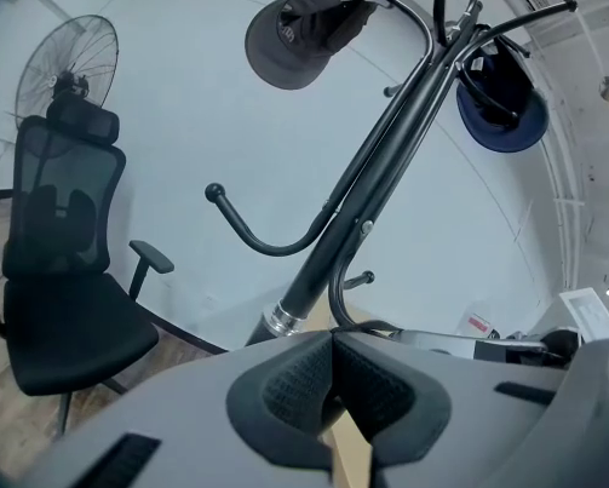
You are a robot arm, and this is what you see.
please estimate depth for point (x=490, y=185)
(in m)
1.156
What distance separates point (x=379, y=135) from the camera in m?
0.161
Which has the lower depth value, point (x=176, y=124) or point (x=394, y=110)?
point (x=394, y=110)
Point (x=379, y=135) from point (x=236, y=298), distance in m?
1.136
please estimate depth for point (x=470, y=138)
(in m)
1.046
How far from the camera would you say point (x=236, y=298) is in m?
1.084
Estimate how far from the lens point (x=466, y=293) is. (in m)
1.347
